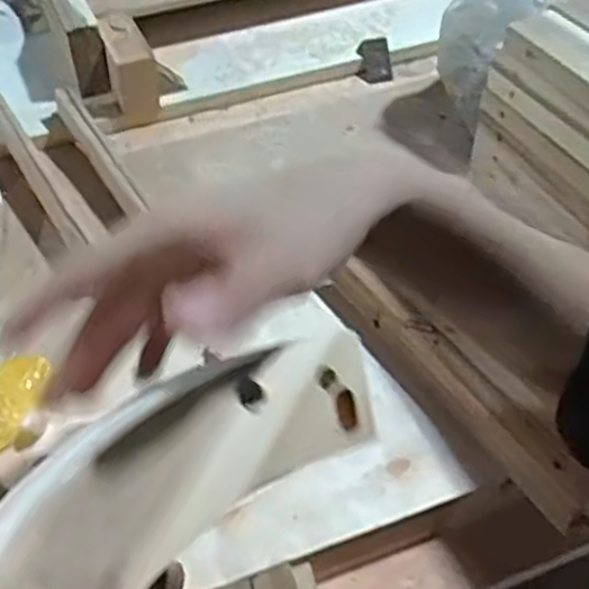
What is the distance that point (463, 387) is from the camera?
61.9 centimetres

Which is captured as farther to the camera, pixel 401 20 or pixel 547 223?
pixel 401 20

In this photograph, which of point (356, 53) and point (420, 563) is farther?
point (356, 53)

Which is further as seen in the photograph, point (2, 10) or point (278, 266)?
point (2, 10)

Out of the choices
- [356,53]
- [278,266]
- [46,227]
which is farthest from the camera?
[356,53]

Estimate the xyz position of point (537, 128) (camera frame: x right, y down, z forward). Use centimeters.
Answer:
(18.4, -12.7, 61.1)

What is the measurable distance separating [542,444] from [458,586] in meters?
0.125

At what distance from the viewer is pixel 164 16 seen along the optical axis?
110.1 centimetres

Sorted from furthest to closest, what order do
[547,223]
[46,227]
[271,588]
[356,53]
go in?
[356,53] > [46,227] > [547,223] > [271,588]

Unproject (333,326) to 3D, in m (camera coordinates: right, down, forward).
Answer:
(0.014, 0.012, 0.289)

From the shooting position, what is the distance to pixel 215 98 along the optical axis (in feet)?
3.299

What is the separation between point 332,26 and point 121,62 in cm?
34.2

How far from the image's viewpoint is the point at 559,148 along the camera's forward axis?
1.963 feet

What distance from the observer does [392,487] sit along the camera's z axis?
1.963 feet

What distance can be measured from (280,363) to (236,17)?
965 mm

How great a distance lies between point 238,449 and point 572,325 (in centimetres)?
18.2

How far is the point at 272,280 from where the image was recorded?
239 millimetres

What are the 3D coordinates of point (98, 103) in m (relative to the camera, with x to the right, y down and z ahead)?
(-0.254, -0.247, 0.980)

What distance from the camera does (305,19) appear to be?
44.96 inches

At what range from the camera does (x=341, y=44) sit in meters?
1.086

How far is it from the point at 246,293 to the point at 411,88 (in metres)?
0.862

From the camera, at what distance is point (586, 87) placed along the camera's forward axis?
21.46 inches

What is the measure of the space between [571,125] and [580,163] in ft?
0.093
